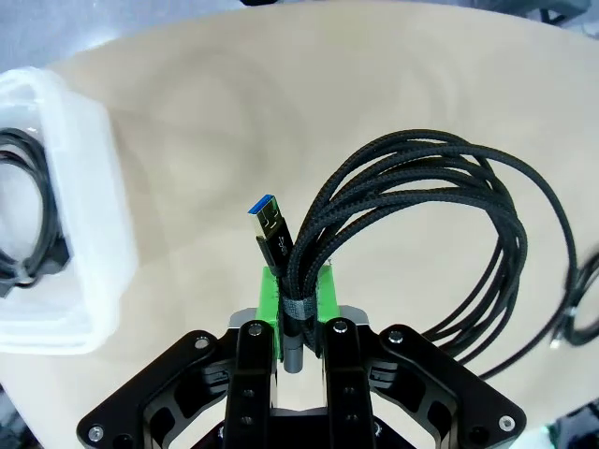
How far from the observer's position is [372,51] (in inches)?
10.10

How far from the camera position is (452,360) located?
3.69 inches

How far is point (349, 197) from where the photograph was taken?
12.9cm

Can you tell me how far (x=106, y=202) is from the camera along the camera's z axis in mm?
239

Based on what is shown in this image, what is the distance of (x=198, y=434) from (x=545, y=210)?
50.1 cm

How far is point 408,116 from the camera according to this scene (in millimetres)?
273

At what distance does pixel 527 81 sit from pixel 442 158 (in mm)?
244

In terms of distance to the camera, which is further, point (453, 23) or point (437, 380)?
point (453, 23)

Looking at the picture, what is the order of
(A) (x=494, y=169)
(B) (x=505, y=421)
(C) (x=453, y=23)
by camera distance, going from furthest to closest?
(A) (x=494, y=169) → (C) (x=453, y=23) → (B) (x=505, y=421)

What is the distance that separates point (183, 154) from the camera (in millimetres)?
280

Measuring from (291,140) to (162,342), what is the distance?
251 millimetres

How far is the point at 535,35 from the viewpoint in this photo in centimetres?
24.5

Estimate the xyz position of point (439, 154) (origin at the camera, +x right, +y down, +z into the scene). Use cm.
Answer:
(5.7, -3.0, 12.8)

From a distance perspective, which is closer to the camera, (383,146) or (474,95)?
(383,146)

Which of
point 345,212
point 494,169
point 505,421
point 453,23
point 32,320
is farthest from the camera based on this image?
point 32,320

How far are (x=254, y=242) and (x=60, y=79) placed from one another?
0.258 m

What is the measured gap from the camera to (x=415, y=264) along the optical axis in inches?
12.33

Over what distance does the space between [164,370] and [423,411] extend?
83mm

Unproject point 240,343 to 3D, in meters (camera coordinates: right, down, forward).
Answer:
(-0.019, 0.037, 0.104)

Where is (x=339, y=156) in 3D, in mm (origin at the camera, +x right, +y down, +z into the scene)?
(34, -62, 283)

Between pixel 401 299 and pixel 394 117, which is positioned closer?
pixel 394 117

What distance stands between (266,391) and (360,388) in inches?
1.01

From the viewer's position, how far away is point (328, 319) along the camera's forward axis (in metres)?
0.121
